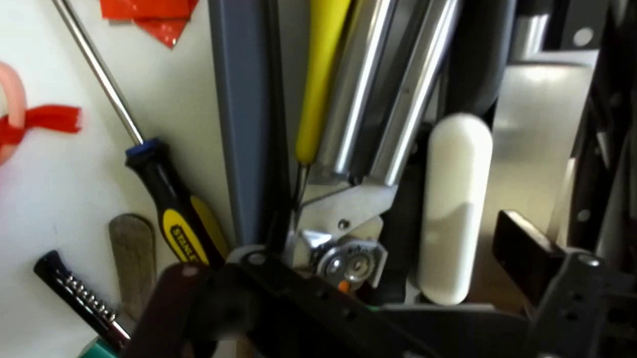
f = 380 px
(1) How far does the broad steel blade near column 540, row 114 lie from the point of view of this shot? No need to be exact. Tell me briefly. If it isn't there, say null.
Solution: 176 mm from the camera.
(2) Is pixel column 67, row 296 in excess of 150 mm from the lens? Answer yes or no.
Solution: yes
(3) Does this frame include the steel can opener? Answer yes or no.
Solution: yes
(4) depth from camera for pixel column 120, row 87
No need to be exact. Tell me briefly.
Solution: Roughly 211 mm from the viewpoint.
